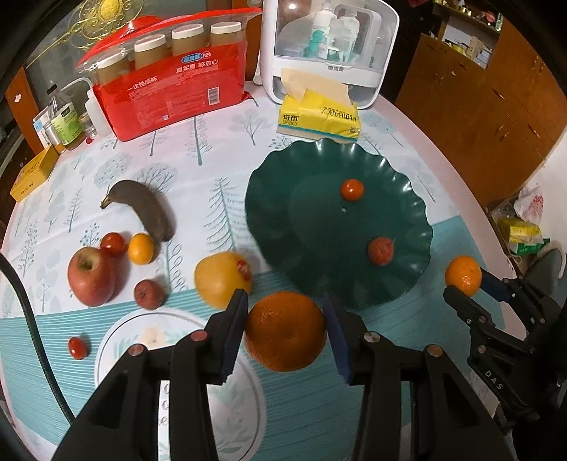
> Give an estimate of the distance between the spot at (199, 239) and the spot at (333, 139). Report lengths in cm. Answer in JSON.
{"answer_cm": 25.8}
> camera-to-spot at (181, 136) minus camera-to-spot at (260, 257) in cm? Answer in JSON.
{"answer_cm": 9.1}
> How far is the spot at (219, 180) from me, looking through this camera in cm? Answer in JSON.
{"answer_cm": 28.0}
